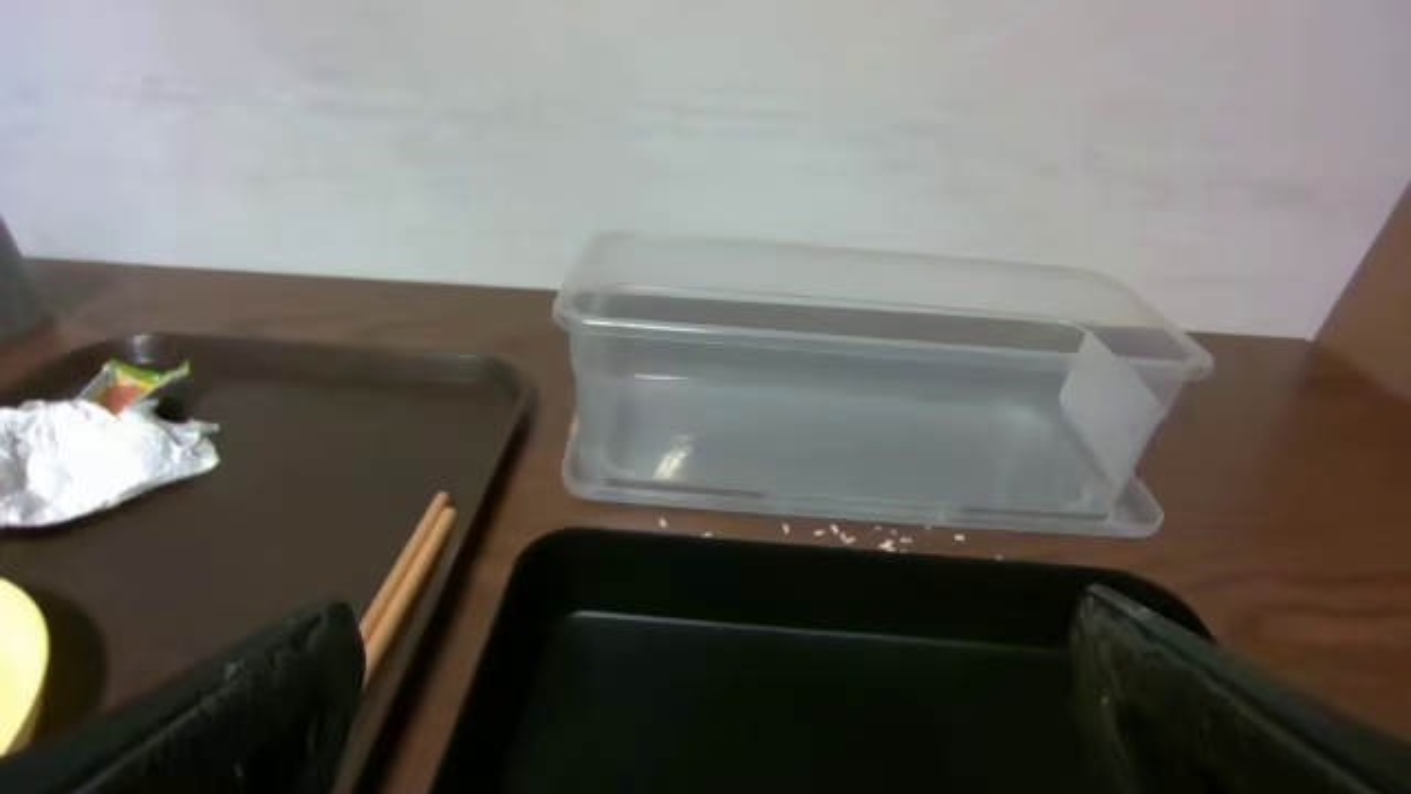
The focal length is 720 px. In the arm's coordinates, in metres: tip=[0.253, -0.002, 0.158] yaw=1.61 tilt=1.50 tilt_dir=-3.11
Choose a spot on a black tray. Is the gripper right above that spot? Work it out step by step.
Black tray: pixel (708, 664)
Going straight down, the gripper lands: below the image
Error right in the image ≈ 0.009 m
Error up in the image ≈ 0.137 m
Image right, in the arm's axes = (cos(yaw), sin(yaw)) = (cos(1.61), sin(1.61)) = (-0.039, 0.999)
Image up, in the arm's axes = (-sin(yaw), cos(yaw)) = (-0.999, -0.039)
Move = error right * image right + error up * image up = 0.009 * (-0.039, 0.999) + 0.137 * (-0.999, -0.039) = (-0.137, 0.004) m
Goal = tip + move = (0.253, -0.002) + (-0.137, 0.004) = (0.116, 0.002) m
Distance to move = sqrt((-0.137)^2 + 0.004^2) = 0.137 m
Lined up (within 0.02 m)? 0.137 >= 0.02, so no
